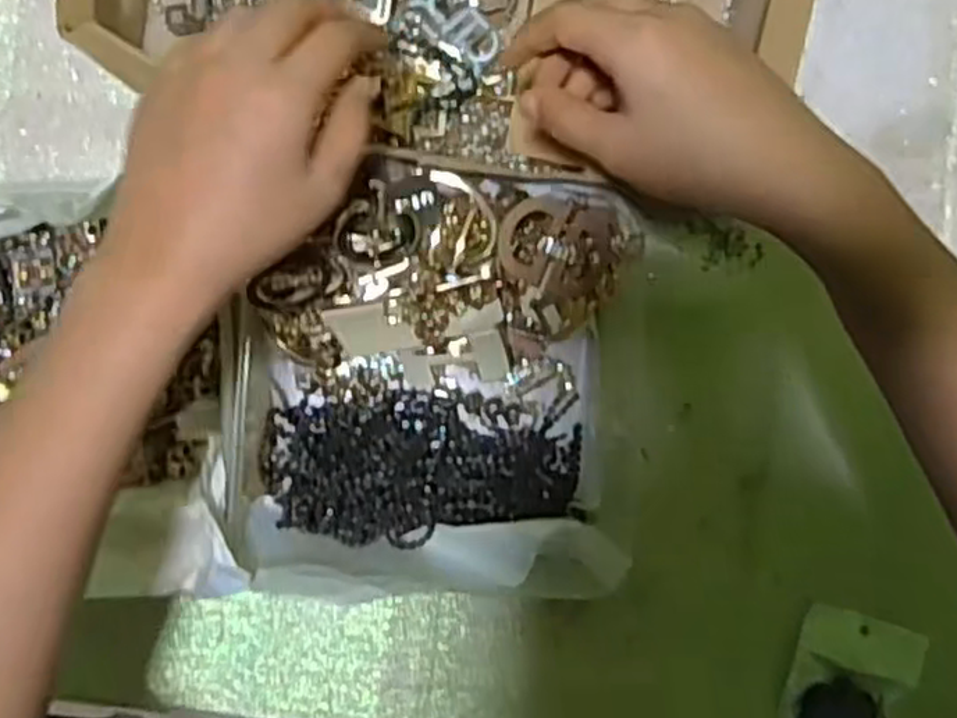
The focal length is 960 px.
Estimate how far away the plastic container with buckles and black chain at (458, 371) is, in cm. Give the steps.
Opposite edges: (397, 149), (397, 591)
True size ≈ 22.4 cm
Size in the image = 591 - 149 = 442 px
Depth = focal length * true size / size in the image = 960 * 22.4 / 442 = 48.7 cm
